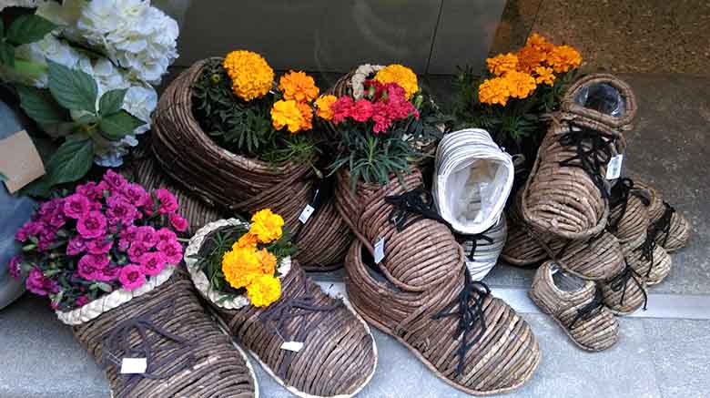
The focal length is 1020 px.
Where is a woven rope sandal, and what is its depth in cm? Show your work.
Pixel: (246, 177)
Endpoints: (155, 113), (346, 250)
Apparent size = √((346 - 155)² + (250 - 113)²) = 235 px
Real size ≈ 39.9 cm
Depth = focal length × real size / apparent size = 1020 × 39.9 / 235 = 173.2 cm
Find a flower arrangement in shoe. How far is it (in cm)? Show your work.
Pixel: (99, 241)
Endpoints: (12, 272), (177, 214)
Apparent size = √((177 - 12)² + (272 - 214)²) = 175 px
Real size ≈ 28.0 cm
Depth = focal length × real size / apparent size = 1020 × 28.0 / 175 = 163.2 cm
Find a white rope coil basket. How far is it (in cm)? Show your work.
Pixel: (471, 180)
Endpoints: (471, 128), (472, 234)
Apparent size = √((472 - 471)² + (234 - 128)²) = 106 px
Real size ≈ 18.5 cm
Depth = focal length × real size / apparent size = 1020 × 18.5 / 106 = 178.0 cm
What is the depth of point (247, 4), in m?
2.021
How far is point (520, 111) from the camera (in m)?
1.877
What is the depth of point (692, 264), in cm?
204.2
